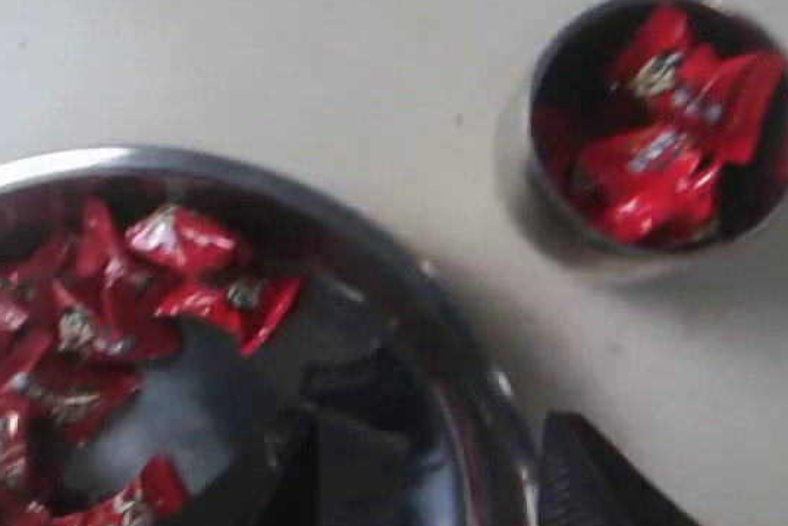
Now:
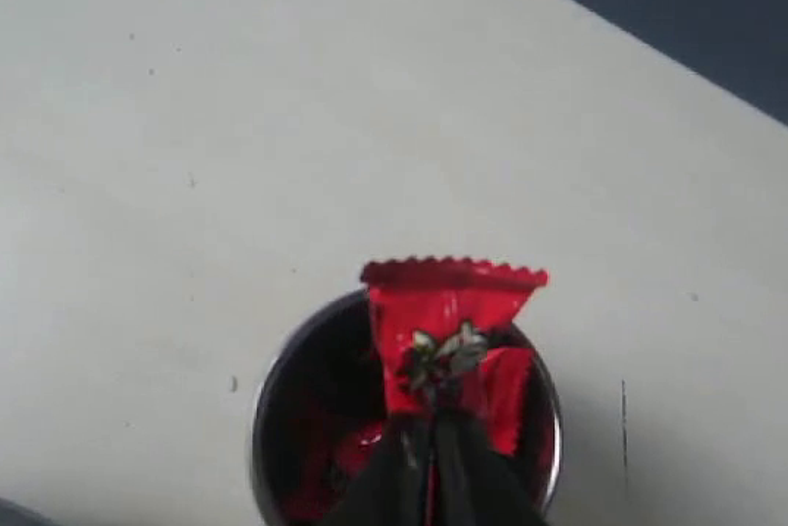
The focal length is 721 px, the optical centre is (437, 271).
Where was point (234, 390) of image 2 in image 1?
[460, 123]
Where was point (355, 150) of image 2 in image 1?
out of view
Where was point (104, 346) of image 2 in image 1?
[352, 75]
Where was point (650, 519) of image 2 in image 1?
out of view
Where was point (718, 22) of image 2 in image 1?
out of view
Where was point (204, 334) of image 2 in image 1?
[437, 68]
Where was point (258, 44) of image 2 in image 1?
out of view
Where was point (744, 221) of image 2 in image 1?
out of view
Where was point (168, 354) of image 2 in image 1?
[405, 85]
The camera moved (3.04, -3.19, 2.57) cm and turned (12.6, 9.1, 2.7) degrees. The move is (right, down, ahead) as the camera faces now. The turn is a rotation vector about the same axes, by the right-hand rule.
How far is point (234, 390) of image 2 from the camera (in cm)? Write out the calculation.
Same point in image 1: (460, 123)
Lens distortion: small
Without the rotation = (460, 123) rotated by (-12.6, -9.1, -2.7) degrees = (342, 285)
Disparity in x = 342 - 234 = 108 px
Pixels from centre = 342 - 437 = -95 px
Depth = (focal length * move right - pixels from centre * move ahead) / disparity = (721 * 3.04 - (-95) * 2.57) / 108 = (2191.84 - (-244.15)) / 108 = 2435.99 / 108 = 22.6 cm
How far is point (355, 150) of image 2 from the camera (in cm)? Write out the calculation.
Same point in image 1: out of view, so can't triangulate
Depth by eye: about 24.9 cm
